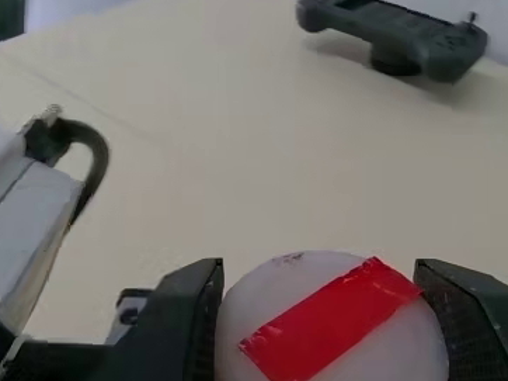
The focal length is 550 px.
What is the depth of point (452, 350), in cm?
8.4
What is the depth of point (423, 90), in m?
0.582
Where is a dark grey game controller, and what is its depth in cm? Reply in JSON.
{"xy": [414, 42], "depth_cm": 54.2}
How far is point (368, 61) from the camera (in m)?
0.632
